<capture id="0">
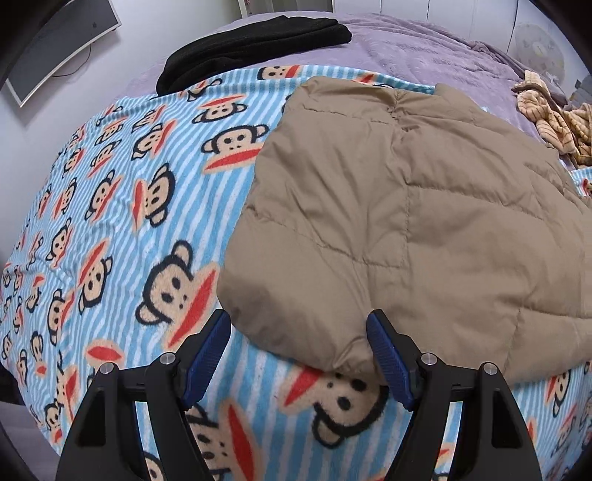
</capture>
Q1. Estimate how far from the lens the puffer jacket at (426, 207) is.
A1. 125 mm

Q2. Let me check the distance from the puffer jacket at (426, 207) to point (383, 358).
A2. 94 mm

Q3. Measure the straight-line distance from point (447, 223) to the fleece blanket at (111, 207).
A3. 336 mm

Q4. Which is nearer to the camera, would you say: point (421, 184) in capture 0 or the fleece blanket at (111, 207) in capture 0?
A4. point (421, 184) in capture 0

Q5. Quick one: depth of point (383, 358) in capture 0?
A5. 86 mm

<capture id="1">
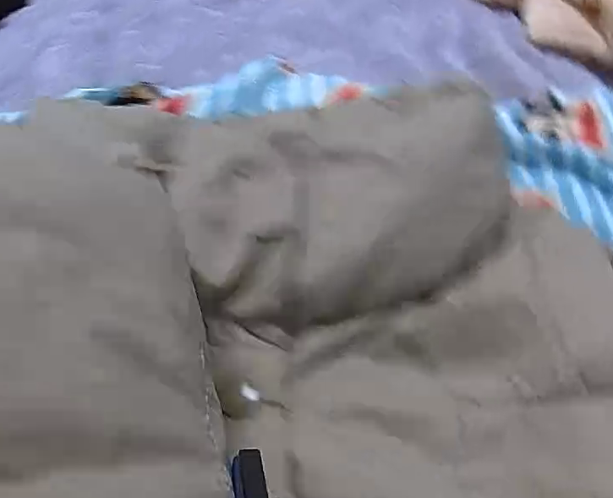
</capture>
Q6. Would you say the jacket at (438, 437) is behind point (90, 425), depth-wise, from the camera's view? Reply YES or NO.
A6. YES

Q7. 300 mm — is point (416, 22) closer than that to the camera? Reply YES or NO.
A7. NO

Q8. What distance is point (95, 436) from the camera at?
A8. 65 mm

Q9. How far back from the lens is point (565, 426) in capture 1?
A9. 174 mm

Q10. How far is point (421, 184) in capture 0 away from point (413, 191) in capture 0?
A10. 10 mm

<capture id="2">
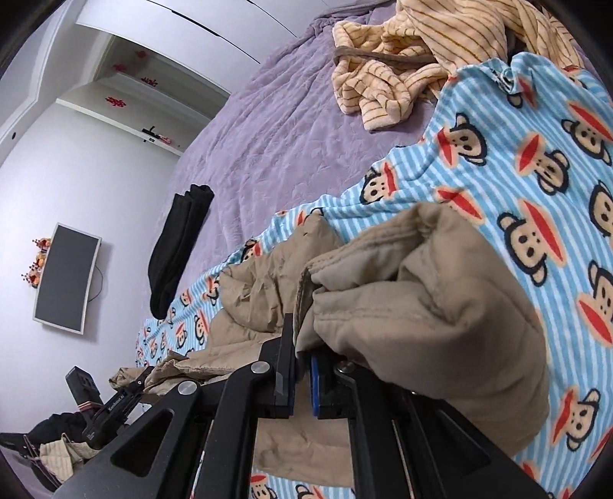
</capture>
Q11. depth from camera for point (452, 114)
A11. 203 mm

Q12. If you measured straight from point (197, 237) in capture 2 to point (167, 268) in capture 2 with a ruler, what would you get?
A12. 149 mm

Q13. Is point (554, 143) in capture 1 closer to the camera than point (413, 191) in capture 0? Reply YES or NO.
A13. NO

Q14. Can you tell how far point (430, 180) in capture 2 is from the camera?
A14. 252 mm

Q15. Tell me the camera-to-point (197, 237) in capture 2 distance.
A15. 697 mm

